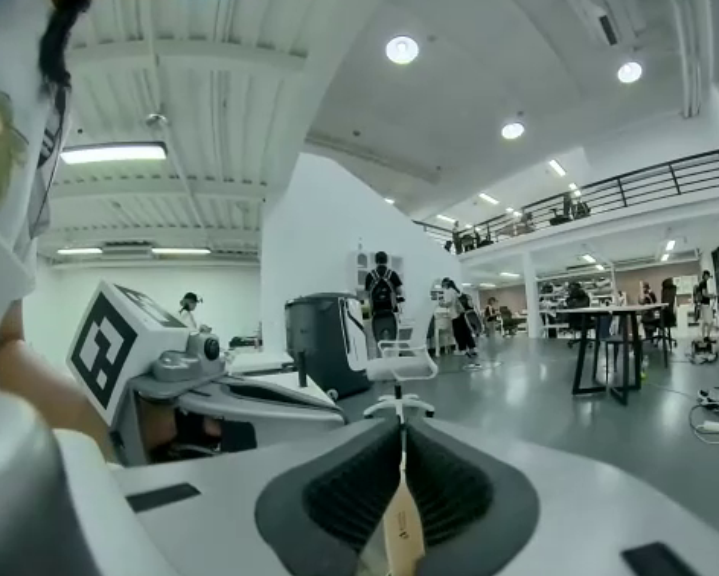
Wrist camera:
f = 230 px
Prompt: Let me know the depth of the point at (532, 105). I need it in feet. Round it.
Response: About 12 ft.

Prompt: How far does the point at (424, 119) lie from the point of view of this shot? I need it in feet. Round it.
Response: About 17 ft.

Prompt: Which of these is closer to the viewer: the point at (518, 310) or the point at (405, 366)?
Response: The point at (405, 366).

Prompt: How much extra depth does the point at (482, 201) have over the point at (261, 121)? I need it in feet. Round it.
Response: About 20 ft.

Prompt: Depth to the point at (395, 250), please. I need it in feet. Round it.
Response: About 14 ft.

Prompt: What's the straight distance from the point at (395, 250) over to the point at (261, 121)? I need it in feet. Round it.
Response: About 10 ft.

